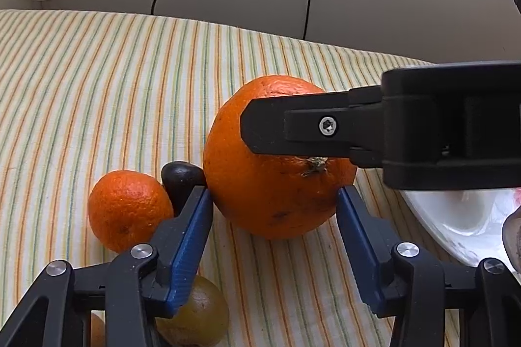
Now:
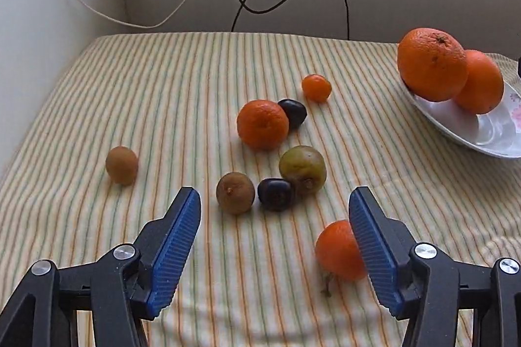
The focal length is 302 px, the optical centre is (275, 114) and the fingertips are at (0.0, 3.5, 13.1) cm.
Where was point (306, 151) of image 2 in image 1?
[197, 293]
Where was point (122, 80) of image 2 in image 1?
out of view
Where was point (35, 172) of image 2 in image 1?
out of view
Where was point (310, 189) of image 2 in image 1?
out of view
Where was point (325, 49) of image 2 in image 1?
[267, 52]
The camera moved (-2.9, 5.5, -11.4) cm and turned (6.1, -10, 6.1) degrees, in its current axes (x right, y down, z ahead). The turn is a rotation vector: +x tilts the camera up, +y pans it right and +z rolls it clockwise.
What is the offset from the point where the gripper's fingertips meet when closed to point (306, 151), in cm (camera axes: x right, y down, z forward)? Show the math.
Match in image 1: (197, 293)
Lens distortion: too large to triangulate
Depth ≈ 20.5 cm
Right of the camera = (x - centre x) × depth / focal length = (306 - 275) × 20.5 / 302 = 2.1 cm
Down from the camera = (y - centre y) × depth / focal length = (151 - 114) × 20.5 / 302 = 2.5 cm
Offset = (right, down, depth) - fingertips = (2.1, 2.5, 20.5) - (0.0, 3.5, 13.1) = (2.1, -1.0, 7.4) cm
Between the fingers? no
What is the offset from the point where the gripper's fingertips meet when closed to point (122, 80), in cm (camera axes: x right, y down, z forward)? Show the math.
Match in image 1: out of view, so can't triangulate
Depth ≈ 28.5 cm
Right of the camera ≈ -15.9 cm
Down from the camera ≈ -3.6 cm
Offset = (right, down, depth) - fingertips = (-15.9, -3.6, 28.5) - (0.0, 3.5, 13.1) = (-15.9, -7.1, 15.4) cm
Between the fingers? no
